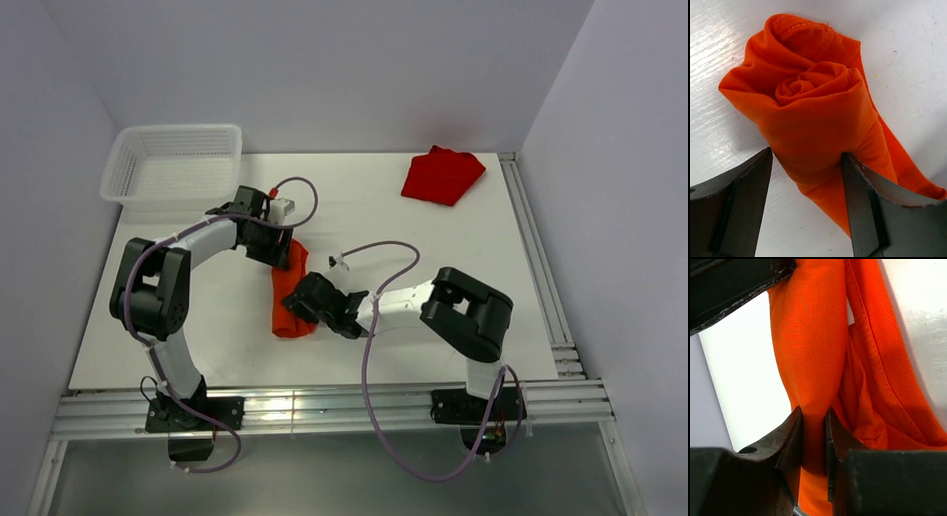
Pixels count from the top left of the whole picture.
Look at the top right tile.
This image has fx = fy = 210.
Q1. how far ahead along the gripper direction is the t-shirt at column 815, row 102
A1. 7 mm

